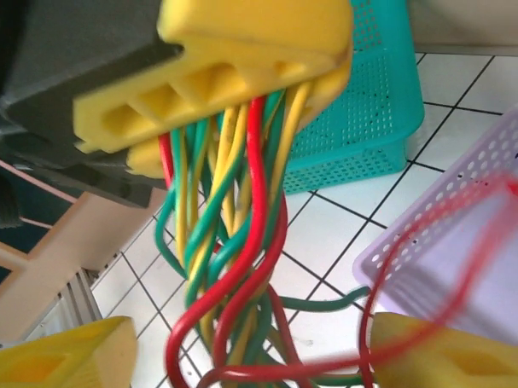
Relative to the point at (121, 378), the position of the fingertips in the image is higher.
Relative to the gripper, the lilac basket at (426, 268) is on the right.
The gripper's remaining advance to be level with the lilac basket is 9.1 inches.
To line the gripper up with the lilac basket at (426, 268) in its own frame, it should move 7.7 inches to the right and 5.9 inches down.
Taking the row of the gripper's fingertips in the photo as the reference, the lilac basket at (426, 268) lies above it.
